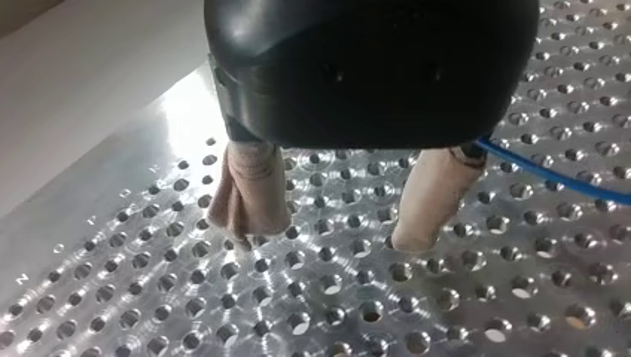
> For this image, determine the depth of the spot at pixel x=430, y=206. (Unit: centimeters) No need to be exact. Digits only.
14
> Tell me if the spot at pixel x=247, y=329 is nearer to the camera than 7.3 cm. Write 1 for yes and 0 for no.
0
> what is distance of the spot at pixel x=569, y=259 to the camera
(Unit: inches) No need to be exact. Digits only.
7
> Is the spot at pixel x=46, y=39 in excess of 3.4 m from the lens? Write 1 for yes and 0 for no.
0
